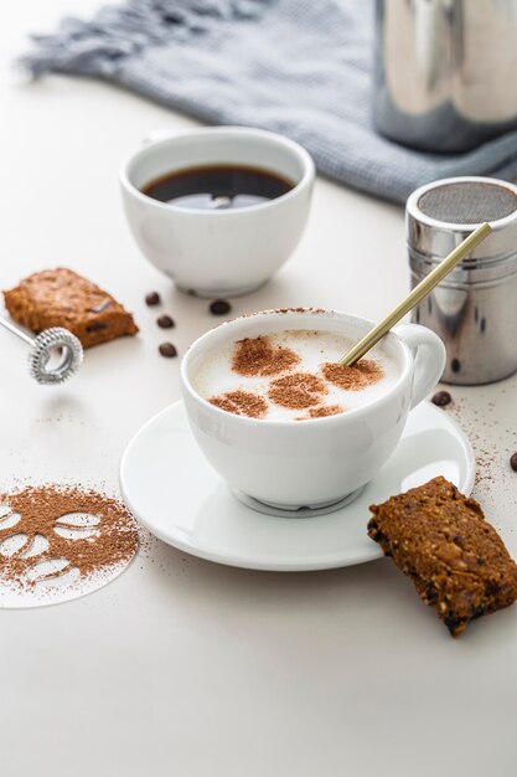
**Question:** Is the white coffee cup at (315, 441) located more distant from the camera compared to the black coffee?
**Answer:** No

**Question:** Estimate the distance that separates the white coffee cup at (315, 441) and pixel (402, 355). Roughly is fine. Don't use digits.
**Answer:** Sixty-six millimetres

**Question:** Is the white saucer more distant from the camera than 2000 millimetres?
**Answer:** No

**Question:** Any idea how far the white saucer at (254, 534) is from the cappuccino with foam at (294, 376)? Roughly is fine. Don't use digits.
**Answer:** Seventy-three millimetres

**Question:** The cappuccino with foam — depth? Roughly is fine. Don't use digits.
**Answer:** Eight hundred twenty-eight millimetres

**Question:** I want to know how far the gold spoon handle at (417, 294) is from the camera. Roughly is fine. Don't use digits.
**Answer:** Eight hundred thirty-one millimetres

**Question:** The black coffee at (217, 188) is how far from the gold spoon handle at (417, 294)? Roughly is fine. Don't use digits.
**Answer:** Two hundred forty-one millimetres

